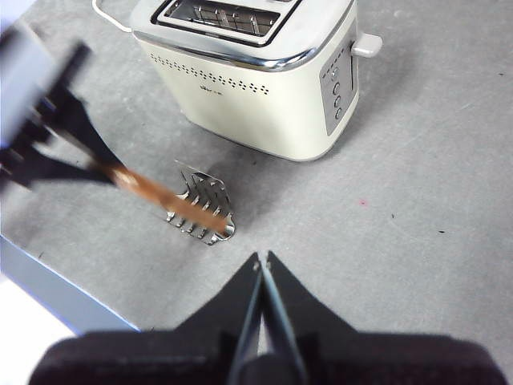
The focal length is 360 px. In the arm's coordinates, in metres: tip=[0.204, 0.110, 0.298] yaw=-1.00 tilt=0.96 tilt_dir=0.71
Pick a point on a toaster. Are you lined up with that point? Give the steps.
Toaster: pixel (256, 72)
Where the gripper would land, going straight down: (315, 375)
Error right in the image ~ -0.027 m
Error up in the image ~ 0.241 m
Image right, in the arm's axes = (cos(yaw), sin(yaw)) = (cos(-1.00), sin(-1.00)) = (0.540, -0.841)
Image up, in the arm's axes = (-sin(yaw), cos(yaw)) = (0.841, 0.540)
Move = error right * image right + error up * image up = -0.027 * (0.540, -0.841) + 0.241 * (0.841, 0.540) = (0.188, 0.153) m
Target = tip + move = (0.204, 0.110) + (0.188, 0.153) = (0.392, 0.263) m
Length of the move = sqrt(0.188**2 + 0.153**2) = 0.242 m
Lined up (within 0.02 m)? 0.242 >= 0.02, so no
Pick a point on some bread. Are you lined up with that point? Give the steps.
Bread: pixel (165, 196)
Where the gripper would land, going straight down: (315, 375)
Error right in the image ~ -0.126 m
Error up in the image ~ 0.143 m
Image right, in the arm's axes = (cos(yaw), sin(yaw)) = (cos(-1.00), sin(-1.00)) = (0.540, -0.841)
Image up, in the arm's axes = (-sin(yaw), cos(yaw)) = (0.841, 0.540)
Move = error right * image right + error up * image up = -0.126 * (0.540, -0.841) + 0.143 * (0.841, 0.540) = (0.052, 0.183) m
Target = tip + move = (0.204, 0.110) + (0.052, 0.183) = (0.256, 0.293) m
Length of the move = sqrt(0.052**2 + 0.183**2) = 0.190 m
Lined up (within 0.02 m)? 0.190 >= 0.02, so no
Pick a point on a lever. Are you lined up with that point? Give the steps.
Lever: pixel (367, 43)
Where the gripper would land, going straight down: (315, 375)
Error right in the image ~ 0.083 m
Error up in the image ~ 0.289 m
Image right, in the arm's axes = (cos(yaw), sin(yaw)) = (cos(-1.00), sin(-1.00)) = (0.540, -0.841)
Image up, in the arm's axes = (-sin(yaw), cos(yaw)) = (0.841, 0.540)
Move = error right * image right + error up * image up = 0.083 * (0.540, -0.841) + 0.289 * (0.841, 0.540) = (0.288, 0.086) m
Target = tip + move = (0.204, 0.110) + (0.288, 0.086) = (0.492, 0.196) m
Length of the move = sqrt(0.288**2 + 0.086**2) = 0.301 m
Lined up (within 0.02 m)? 0.301 >= 0.02, so no
